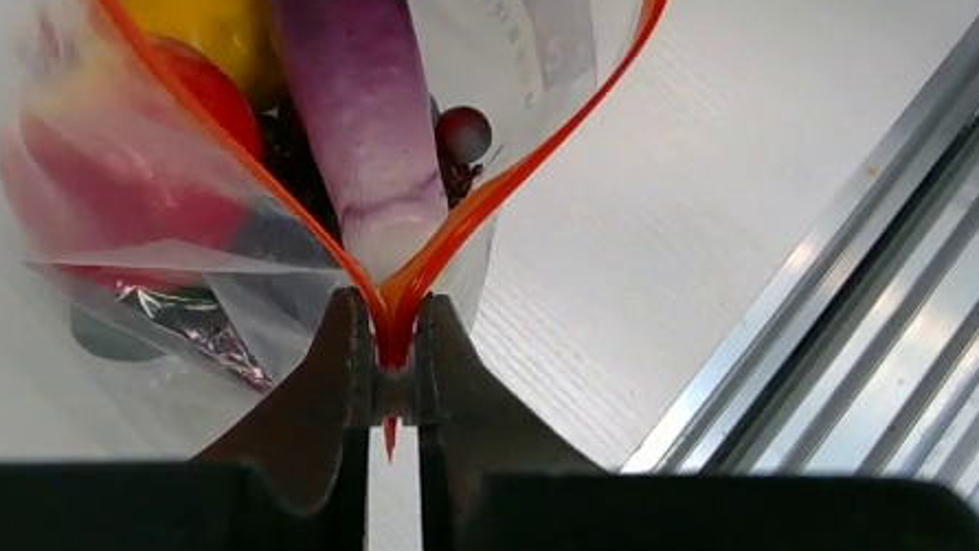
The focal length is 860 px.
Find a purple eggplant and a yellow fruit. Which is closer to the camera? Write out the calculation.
Purple eggplant: at (347, 45), depth ≈ 24.7 cm
Yellow fruit: at (196, 12), depth ≈ 27.7 cm
Compare the depths: 24.7 < 27.7
Answer: purple eggplant
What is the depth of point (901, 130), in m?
0.413
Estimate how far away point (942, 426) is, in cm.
39.0
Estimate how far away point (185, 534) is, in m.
0.041
